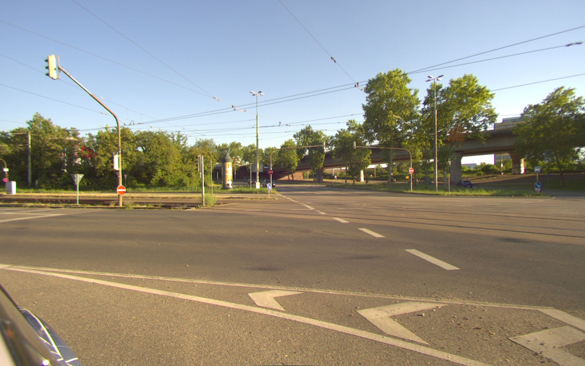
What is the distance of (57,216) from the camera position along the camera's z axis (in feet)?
46.3

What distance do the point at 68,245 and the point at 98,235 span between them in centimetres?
148

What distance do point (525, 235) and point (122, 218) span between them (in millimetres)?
14423

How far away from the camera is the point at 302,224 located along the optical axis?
10.7 metres

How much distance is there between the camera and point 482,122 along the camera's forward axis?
142ft

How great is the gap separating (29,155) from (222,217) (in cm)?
6698

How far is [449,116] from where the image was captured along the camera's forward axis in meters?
43.1

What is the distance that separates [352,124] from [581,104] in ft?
129

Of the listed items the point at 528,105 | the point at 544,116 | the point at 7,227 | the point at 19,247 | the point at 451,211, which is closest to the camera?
the point at 19,247

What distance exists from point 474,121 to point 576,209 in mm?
30147

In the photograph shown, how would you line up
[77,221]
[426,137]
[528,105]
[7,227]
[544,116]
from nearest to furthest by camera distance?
1. [7,227]
2. [77,221]
3. [426,137]
4. [544,116]
5. [528,105]

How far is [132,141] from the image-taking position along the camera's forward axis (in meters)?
57.1

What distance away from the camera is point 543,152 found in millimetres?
52013

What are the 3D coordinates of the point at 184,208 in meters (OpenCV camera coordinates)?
(-6.31, 1.58, 18.56)

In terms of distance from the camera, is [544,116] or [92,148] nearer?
[544,116]

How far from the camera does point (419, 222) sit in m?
11.2

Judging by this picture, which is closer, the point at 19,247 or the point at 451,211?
the point at 19,247

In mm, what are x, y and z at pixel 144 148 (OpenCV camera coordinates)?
(-26934, -6178, 57139)

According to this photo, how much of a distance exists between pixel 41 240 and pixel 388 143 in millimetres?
43578

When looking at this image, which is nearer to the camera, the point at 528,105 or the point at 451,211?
the point at 451,211

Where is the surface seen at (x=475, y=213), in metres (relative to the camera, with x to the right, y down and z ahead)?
(8.51, 1.38, 13.82)

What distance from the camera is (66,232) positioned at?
9.55m

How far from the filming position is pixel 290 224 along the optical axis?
35.5ft
